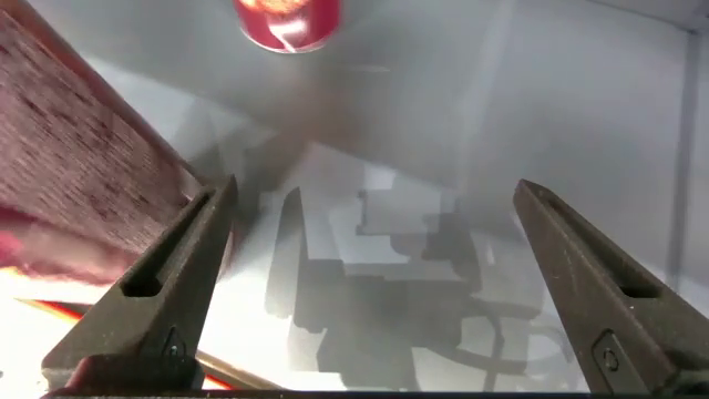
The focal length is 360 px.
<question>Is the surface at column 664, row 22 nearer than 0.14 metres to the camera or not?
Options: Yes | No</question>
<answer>No</answer>
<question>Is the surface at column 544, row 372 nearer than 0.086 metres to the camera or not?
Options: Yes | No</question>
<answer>No</answer>
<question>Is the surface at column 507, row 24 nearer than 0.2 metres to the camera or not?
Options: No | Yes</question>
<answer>No</answer>
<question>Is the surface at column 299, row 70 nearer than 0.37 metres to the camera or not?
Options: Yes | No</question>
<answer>Yes</answer>
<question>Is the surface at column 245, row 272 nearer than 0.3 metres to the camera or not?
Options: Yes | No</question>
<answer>Yes</answer>
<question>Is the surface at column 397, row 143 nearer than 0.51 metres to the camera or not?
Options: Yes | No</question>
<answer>Yes</answer>
